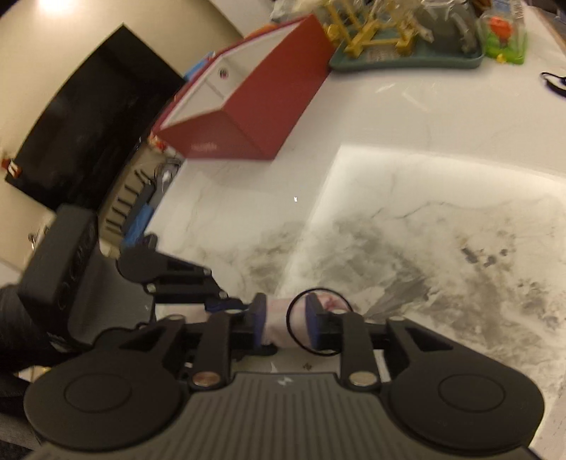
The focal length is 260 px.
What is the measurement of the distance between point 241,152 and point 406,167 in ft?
0.758

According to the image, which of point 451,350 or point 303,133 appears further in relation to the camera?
point 303,133

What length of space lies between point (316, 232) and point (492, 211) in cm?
16.5

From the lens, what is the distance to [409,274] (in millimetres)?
190

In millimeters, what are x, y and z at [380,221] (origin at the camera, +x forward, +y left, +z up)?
(222, -84, 21)

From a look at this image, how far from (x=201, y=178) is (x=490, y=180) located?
1.384 ft

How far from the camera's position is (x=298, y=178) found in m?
0.301

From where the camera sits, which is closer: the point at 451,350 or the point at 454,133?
the point at 451,350

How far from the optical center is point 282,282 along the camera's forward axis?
0.829 feet

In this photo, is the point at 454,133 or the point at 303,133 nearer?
the point at 454,133

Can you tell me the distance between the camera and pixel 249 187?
34.7 cm

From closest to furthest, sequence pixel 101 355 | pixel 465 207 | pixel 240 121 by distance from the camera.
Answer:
pixel 101 355
pixel 465 207
pixel 240 121

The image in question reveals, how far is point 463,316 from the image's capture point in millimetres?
154

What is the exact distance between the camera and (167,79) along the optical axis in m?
1.384

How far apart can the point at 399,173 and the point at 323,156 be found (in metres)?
0.098

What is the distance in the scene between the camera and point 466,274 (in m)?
0.164

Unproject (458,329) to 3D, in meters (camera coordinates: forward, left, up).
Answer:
(0.152, -0.123, -0.059)

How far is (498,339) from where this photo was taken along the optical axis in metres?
0.132

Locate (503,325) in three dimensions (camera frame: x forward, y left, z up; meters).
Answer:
(0.133, -0.153, -0.056)

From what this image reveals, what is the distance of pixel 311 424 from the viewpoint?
0.144ft

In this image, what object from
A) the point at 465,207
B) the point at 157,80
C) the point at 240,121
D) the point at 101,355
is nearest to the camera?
the point at 101,355

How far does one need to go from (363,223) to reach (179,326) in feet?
0.623

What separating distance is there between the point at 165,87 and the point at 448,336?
190.0 cm
